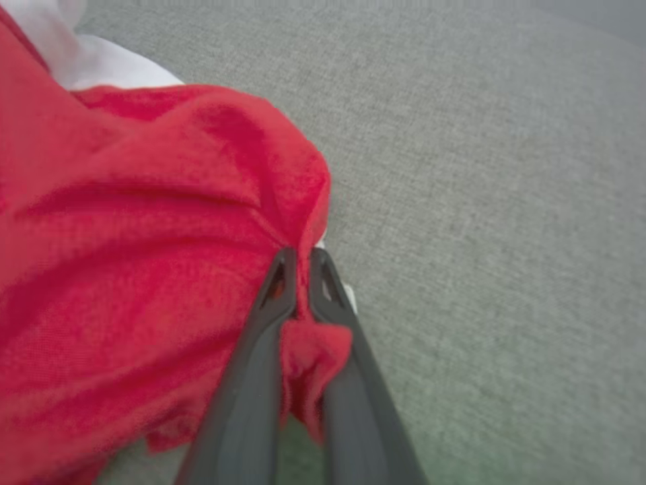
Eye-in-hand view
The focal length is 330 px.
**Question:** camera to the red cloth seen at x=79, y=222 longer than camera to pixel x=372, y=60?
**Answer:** no

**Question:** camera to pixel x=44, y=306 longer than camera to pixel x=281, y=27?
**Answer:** no

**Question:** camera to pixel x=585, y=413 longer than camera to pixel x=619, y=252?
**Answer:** no

